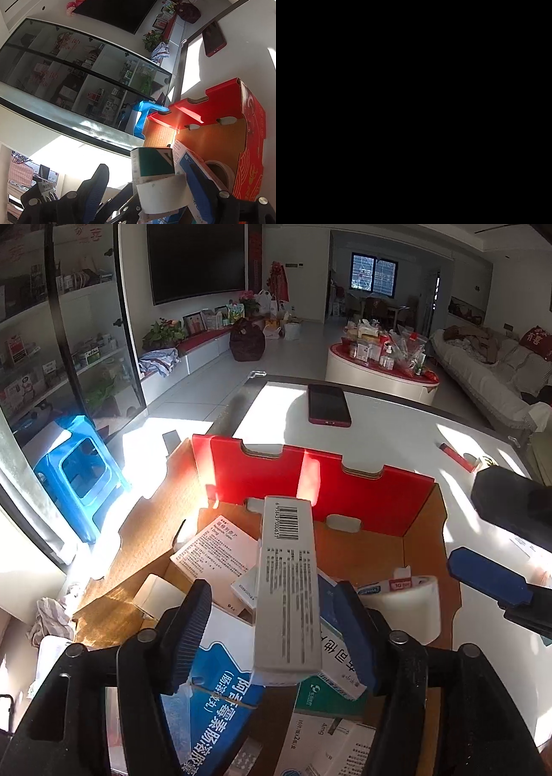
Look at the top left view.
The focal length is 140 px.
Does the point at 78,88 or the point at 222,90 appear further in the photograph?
the point at 78,88

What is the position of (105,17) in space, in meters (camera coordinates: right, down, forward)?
(-0.507, -1.433, 1.778)

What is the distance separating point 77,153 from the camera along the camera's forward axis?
901mm

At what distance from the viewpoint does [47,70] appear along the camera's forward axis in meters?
1.250

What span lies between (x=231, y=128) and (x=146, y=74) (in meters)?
1.576

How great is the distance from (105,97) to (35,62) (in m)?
0.930

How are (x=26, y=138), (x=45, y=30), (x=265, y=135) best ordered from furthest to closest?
(x=45, y=30), (x=26, y=138), (x=265, y=135)

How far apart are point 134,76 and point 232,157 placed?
1.520 m

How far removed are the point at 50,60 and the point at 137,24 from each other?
4.690ft

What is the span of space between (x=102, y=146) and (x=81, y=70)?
2.824 ft

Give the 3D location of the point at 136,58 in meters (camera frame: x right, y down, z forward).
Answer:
(-0.031, -0.657, 1.649)

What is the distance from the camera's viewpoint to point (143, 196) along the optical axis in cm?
10.2

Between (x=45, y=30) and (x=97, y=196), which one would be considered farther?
(x=45, y=30)

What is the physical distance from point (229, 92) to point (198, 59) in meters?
0.293

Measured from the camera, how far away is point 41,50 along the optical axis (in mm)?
1248

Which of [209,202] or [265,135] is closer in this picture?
[209,202]

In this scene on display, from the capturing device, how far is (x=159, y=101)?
5.523 feet

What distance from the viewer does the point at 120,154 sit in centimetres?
100.4

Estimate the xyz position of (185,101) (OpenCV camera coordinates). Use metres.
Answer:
(0.075, -0.018, 0.216)

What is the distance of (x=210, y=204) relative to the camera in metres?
0.063

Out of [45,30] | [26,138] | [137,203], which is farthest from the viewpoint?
[45,30]

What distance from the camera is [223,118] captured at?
0.761 feet

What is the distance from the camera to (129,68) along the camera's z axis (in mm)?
1655
